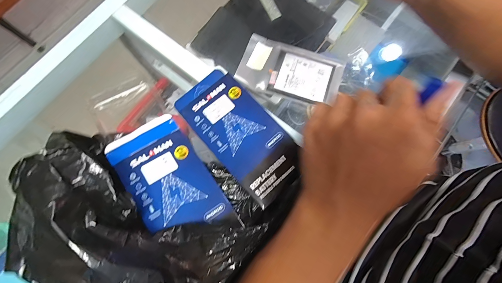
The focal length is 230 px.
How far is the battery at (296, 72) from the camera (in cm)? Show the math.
Edge pixels: (241, 58), (338, 88)
Real size ≈ 14.0 cm
Size in pixels = √((338 − 241)² + (88 − 58)²) = 102 px
Distance = focal length × real size / size in pixels = 230 × 14.0 / 102 = 31.6 cm
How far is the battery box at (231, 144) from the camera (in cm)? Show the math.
Edge pixels: (196, 84), (289, 184)
Real size ≈ 17.3 cm
Size in pixels = √((289 − 196)² + (184 − 84)²) = 137 px
Distance = focal length × real size / size in pixels = 230 × 17.3 / 137 = 29.0 cm
